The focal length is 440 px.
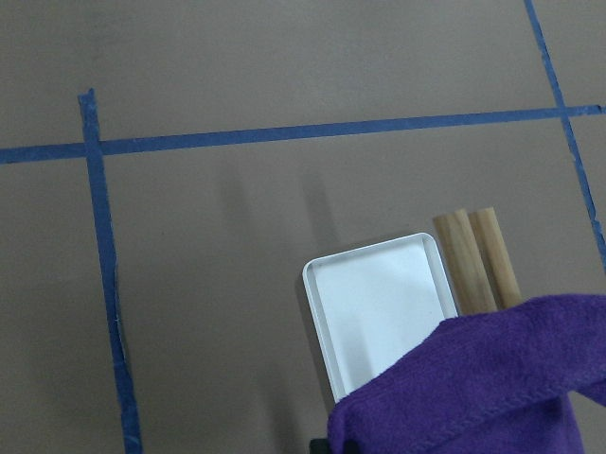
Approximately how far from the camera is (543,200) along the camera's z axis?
0.382 metres

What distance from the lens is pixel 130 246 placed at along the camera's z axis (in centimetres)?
28.0

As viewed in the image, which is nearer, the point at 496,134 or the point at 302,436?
the point at 302,436

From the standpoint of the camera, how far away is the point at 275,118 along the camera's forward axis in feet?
1.067

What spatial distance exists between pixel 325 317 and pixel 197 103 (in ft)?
0.575

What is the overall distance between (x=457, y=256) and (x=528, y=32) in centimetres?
32.3

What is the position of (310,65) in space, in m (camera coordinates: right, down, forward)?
(0.005, -0.128, 0.342)

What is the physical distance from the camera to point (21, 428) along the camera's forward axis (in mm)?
246

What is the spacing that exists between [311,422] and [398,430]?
14.4 cm

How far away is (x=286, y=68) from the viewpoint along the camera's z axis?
0.336 m

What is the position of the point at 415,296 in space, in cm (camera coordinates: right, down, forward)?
(8.4, 5.0, 33.0)

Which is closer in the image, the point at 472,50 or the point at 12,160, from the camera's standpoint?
the point at 12,160

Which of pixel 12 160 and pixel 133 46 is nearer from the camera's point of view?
pixel 12 160

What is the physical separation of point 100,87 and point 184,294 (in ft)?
0.490

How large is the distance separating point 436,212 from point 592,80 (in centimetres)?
23.3

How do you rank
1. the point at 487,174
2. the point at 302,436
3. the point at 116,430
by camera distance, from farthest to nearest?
the point at 487,174 → the point at 302,436 → the point at 116,430

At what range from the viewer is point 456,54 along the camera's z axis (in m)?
0.386

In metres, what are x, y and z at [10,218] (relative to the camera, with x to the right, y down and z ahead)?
(-0.176, -0.007, 0.265)

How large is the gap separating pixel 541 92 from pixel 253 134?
0.276m

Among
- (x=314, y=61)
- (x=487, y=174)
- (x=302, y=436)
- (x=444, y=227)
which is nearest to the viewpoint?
(x=444, y=227)

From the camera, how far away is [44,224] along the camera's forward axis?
10.60 inches

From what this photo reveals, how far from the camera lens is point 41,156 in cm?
27.6

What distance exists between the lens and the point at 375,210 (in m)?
0.334
